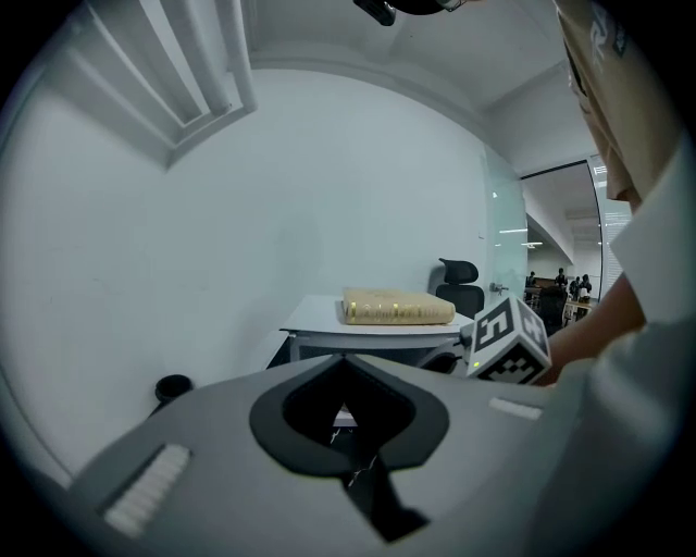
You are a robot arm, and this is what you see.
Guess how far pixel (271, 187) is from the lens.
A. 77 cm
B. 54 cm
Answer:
A
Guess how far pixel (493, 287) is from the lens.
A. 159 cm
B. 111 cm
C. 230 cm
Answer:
B
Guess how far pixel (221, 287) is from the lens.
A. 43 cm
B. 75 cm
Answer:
B
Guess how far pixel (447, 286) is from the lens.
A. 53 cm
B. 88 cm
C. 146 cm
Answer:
B
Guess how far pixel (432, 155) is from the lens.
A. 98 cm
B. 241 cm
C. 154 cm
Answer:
A
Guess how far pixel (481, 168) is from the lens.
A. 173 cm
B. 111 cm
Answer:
B
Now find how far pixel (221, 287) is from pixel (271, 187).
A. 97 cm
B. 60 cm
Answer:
B
